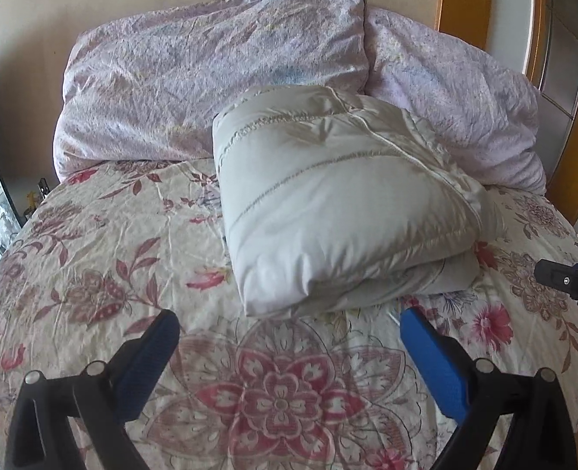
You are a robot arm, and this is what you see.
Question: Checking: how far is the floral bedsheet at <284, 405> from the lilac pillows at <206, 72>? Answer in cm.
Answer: Approx. 47.5 cm.

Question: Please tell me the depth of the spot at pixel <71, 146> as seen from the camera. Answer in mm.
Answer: Approx. 367 mm.

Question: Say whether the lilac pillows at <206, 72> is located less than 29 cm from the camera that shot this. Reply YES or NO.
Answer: NO.

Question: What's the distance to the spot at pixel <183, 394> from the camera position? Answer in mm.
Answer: Approx. 158 mm.

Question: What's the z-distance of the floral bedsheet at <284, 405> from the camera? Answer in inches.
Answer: Approx. 6.3 in.

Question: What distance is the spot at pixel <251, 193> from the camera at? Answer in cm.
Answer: Approx. 20.7 cm.

